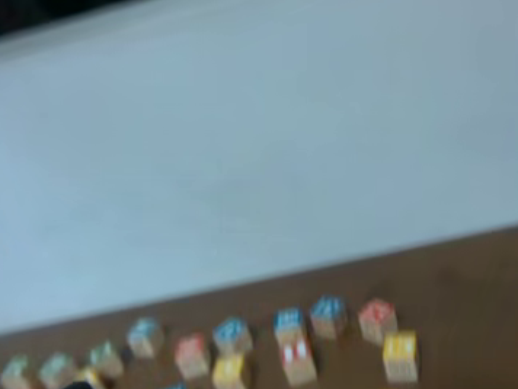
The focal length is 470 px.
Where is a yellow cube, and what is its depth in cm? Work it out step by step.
Position in the image: (402, 364)
Endpoints: (400, 332), (400, 380)
Apparent size = 380 - 332 = 48 px
Actual size: about 4.6 cm
Distance from the camera = focal length * actual size / apparent size = 470 * 4.6 / 48 = 45.0 cm
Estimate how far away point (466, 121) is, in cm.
58.8
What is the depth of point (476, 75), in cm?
56.2
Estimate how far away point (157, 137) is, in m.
0.585
